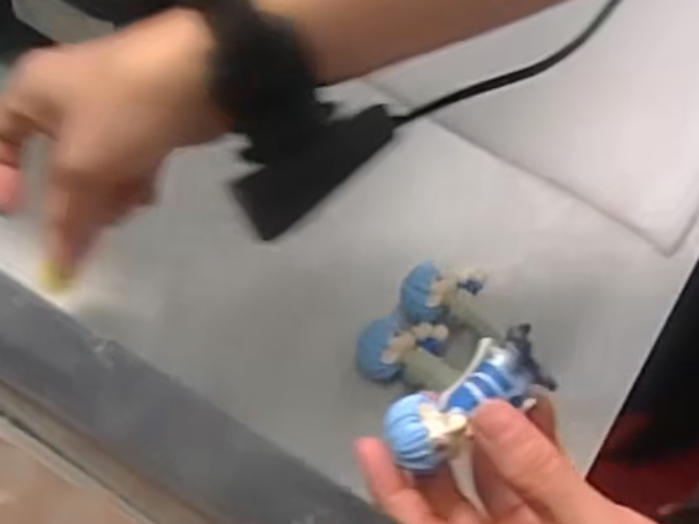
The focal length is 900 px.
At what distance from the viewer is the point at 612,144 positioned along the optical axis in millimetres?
510

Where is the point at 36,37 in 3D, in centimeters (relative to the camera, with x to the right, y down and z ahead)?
(-16.6, -11.9, 46.4)

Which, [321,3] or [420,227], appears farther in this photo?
[420,227]

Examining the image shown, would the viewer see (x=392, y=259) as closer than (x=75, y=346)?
No

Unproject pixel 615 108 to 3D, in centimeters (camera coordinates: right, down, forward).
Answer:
(15.0, -8.7, 51.9)

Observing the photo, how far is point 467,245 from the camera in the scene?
0.467 meters

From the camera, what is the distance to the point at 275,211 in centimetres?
35.7

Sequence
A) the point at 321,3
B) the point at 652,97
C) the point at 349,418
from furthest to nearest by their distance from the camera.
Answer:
1. the point at 652,97
2. the point at 349,418
3. the point at 321,3

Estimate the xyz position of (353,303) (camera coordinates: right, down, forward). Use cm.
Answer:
(0.2, 2.1, 45.2)

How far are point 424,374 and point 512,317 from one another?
5.5 centimetres

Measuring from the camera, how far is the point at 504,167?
49.0 centimetres

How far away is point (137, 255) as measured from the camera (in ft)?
1.455

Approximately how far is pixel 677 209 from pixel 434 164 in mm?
134

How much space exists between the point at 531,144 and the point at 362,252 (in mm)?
118

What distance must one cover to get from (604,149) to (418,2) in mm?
224

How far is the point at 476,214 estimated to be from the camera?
18.69 inches

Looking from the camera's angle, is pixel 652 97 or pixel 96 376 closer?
pixel 96 376

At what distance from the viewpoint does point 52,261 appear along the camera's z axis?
1.148 feet

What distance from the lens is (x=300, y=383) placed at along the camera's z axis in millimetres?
436

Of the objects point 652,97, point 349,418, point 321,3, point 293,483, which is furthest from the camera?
point 652,97

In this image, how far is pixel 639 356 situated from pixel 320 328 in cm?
15.7

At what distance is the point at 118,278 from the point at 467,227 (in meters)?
0.180

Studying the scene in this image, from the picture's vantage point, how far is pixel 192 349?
1.424 ft
